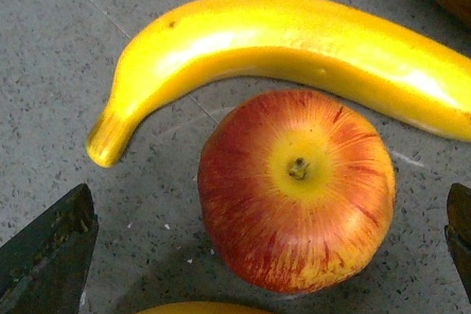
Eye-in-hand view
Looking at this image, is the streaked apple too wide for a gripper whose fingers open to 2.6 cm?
Yep.
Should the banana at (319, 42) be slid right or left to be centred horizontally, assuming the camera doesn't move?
Left.
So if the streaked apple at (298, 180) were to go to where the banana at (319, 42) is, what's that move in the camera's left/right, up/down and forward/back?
Right by 1.9 cm, then up by 5.1 cm, then forward by 5.2 cm.
